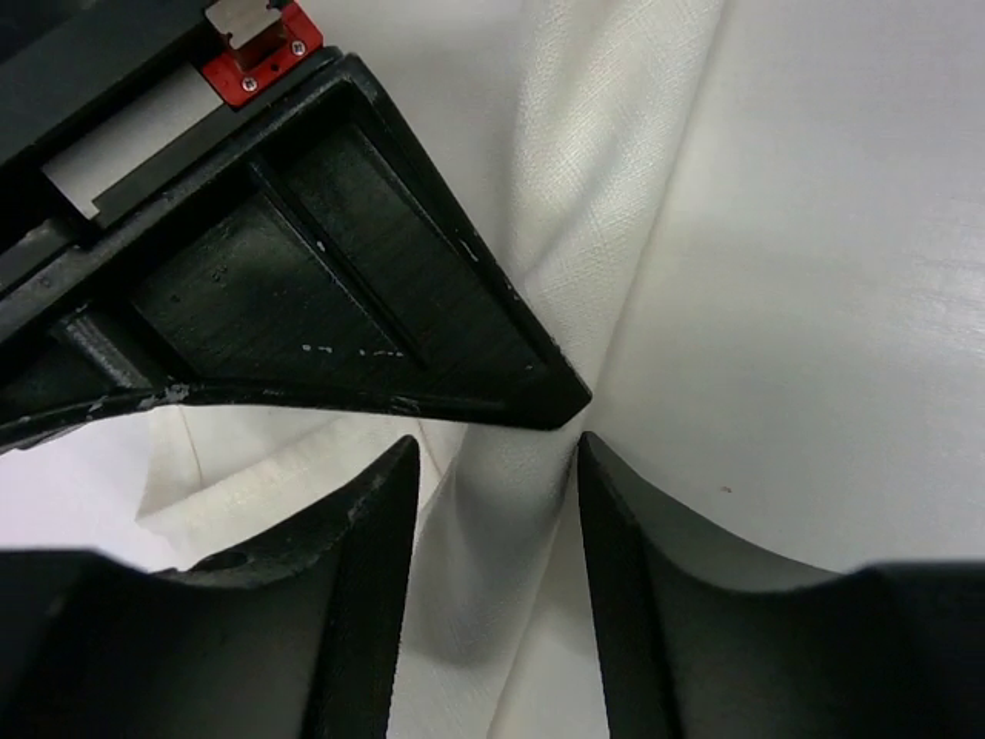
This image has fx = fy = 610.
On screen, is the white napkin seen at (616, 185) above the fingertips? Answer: Yes
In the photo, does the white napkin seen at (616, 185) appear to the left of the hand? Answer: No
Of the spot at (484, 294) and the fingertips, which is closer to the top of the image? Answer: The spot at (484, 294)
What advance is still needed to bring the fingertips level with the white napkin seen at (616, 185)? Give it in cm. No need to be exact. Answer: 4 centimetres
